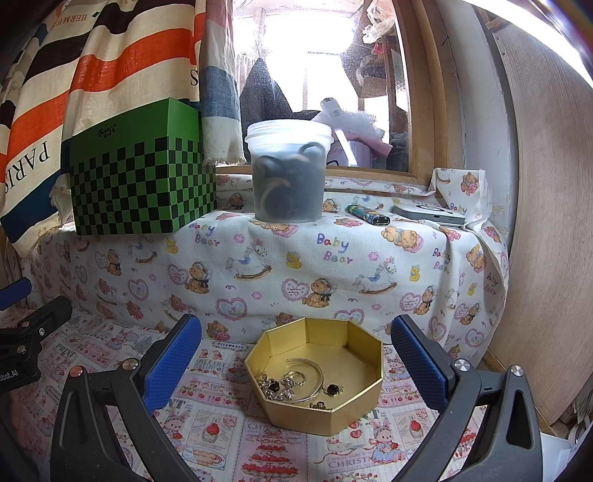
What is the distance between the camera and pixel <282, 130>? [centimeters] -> 19.5
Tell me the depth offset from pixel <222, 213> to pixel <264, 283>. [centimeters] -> -3.6
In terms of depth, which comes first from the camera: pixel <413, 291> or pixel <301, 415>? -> pixel <301, 415>
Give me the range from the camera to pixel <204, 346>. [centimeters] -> 23.8
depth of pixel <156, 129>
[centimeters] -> 15.9
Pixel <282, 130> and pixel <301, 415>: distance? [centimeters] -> 24.2
